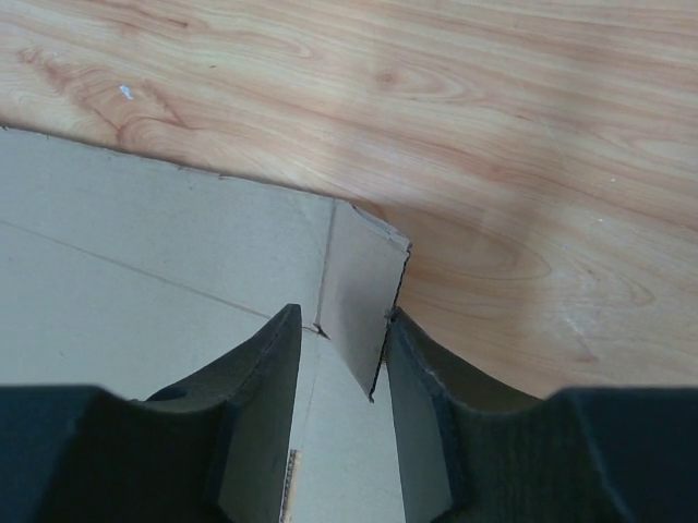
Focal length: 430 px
How far into the scene is point (289, 210), counting from the camera? Reply in plain English.
It's 18.5 cm away.

Give me the depth of point (565, 22). Reply in plain English.
About 13.7 cm.

How far is point (368, 205) away from point (289, 210)? Reply in plain English.
Roughly 3.6 cm.

Looking at this photo, what's the depth of point (368, 205)? Reply in plain English.
Roughly 17.1 cm from the viewpoint.

Camera distance of point (471, 124)? Reply in plain English.
Close to 15.2 cm.

What is the depth value of point (157, 351)? Reply in plain English.
Roughly 23.0 cm.

Is point (455, 502) nearer than 3 cm to the camera or not?
No.

Depth to point (521, 93), please. Reply in plain English.
The depth is 14.4 cm.

